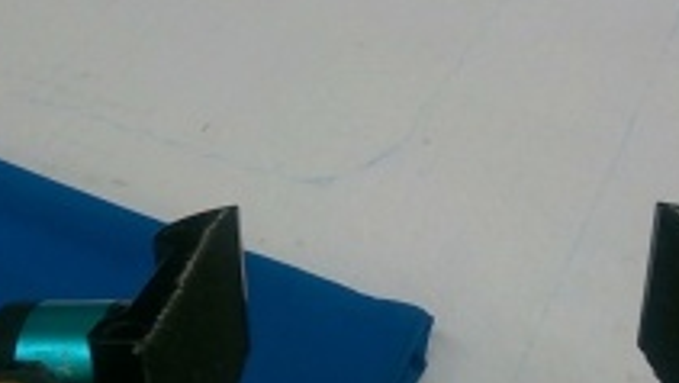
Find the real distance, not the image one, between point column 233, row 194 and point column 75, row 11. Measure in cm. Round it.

That's roughly 17cm.

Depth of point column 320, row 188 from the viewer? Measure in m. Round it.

Around 0.24m.

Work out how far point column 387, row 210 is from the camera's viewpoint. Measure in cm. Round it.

Looks like 23cm.

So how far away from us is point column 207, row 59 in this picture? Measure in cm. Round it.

The depth is 31cm.

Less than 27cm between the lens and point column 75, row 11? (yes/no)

No.

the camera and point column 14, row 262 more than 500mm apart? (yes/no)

No.

